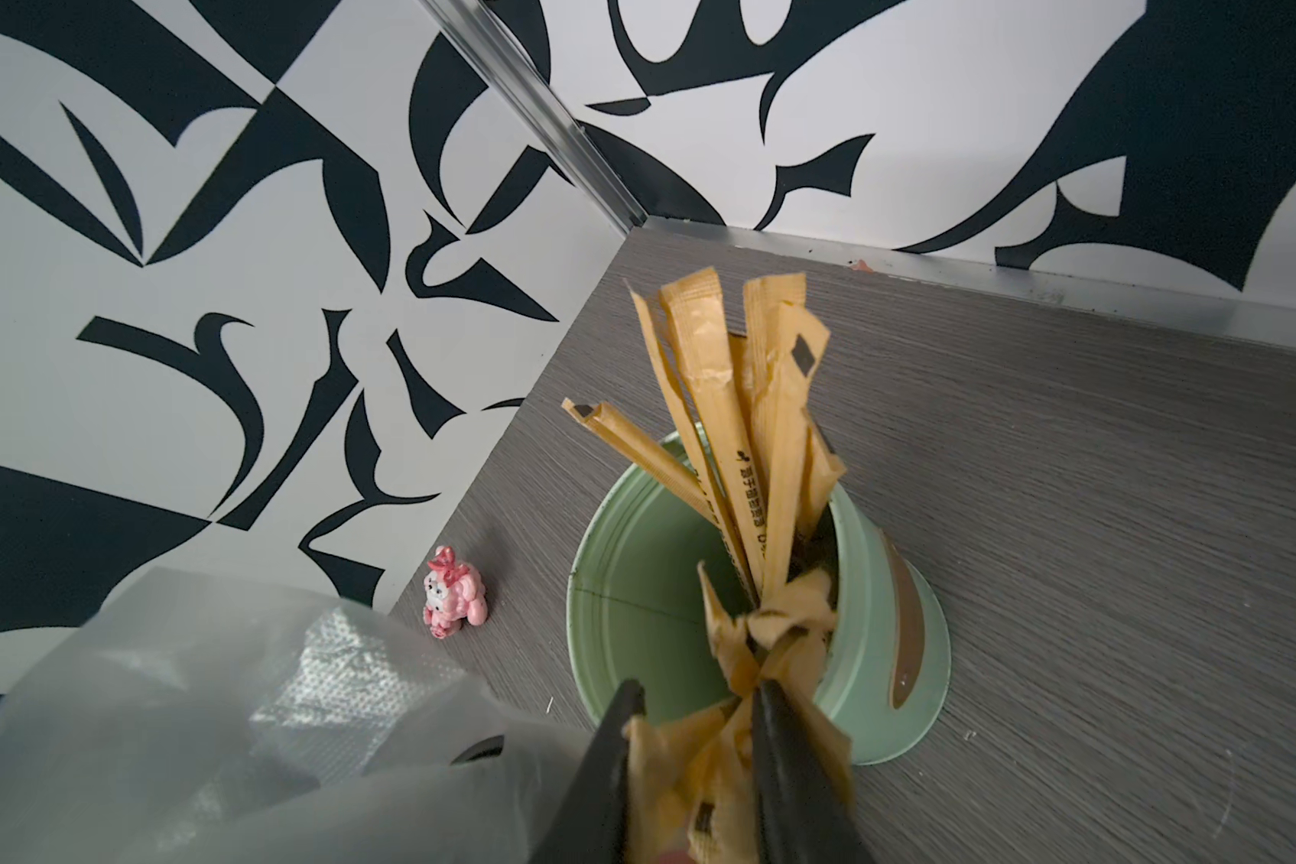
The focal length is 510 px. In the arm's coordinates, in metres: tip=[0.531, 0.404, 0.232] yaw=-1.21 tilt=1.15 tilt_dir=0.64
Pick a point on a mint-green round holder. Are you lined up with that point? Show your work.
Mint-green round holder: pixel (635, 598)
Going straight down, the gripper lands at: (942, 761)
Offset right in the image ≈ -0.083 m
Offset up in the image ≈ 0.047 m
Image right, in the arm's axes = (cos(yaw), sin(yaw)) = (cos(-1.21), sin(-1.21)) = (0.353, -0.936)
Image up, in the arm's axes = (-sin(yaw), cos(yaw)) = (0.936, 0.353)
Move = offset right × image right + offset up × image up = -0.083 × (0.353, -0.936) + 0.047 × (0.936, 0.353) = (0.015, 0.094) m
Target = tip + move = (0.531, 0.404) + (0.015, 0.094) = (0.546, 0.498) m
Length of the move = √(0.015² + 0.094²) = 0.095 m
Lined up (within 0.02 m)? 0.095 ≥ 0.02, so no
